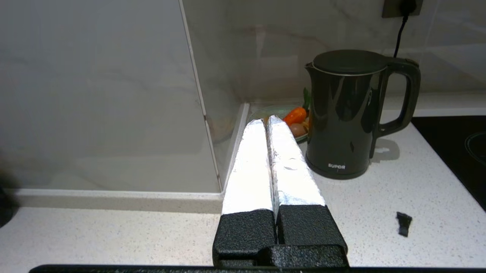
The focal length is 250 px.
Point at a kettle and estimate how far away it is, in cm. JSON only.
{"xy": [350, 73], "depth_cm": 41.2}
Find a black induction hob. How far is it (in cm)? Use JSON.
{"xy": [454, 134], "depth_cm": 61.5}
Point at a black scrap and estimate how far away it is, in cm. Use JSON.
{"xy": [404, 218], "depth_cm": 43.8}
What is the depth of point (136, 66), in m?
0.347
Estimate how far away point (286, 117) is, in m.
0.692
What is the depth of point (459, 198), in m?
0.462
